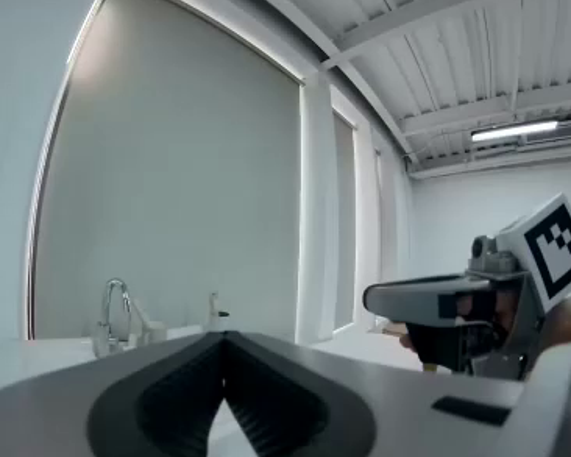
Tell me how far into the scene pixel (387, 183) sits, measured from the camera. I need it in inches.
roughly 116.6 inches
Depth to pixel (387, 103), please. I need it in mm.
roughly 2568 millimeters
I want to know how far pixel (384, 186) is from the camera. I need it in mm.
roughly 2977 millimeters
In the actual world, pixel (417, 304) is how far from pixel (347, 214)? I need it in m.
roughly 2.049 meters
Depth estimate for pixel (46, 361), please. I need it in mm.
roughly 366 millimeters
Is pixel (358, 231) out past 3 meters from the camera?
no
